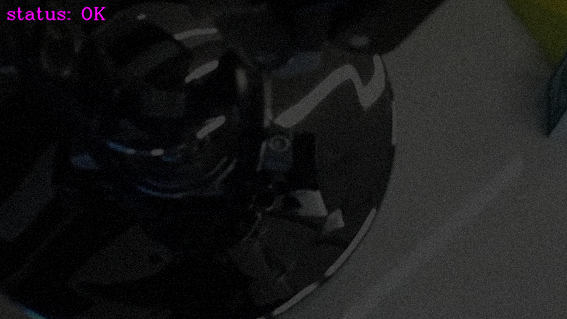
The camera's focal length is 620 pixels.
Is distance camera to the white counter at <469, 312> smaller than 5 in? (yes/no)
no
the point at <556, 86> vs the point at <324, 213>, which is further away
the point at <556, 86>
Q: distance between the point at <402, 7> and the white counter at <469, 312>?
roughly 5.3 in
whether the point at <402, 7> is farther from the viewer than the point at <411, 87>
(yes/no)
no
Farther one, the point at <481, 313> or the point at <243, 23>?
the point at <481, 313>
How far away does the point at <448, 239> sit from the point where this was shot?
roughly 8.8 in
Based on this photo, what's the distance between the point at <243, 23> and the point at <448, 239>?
roughly 5.6 in
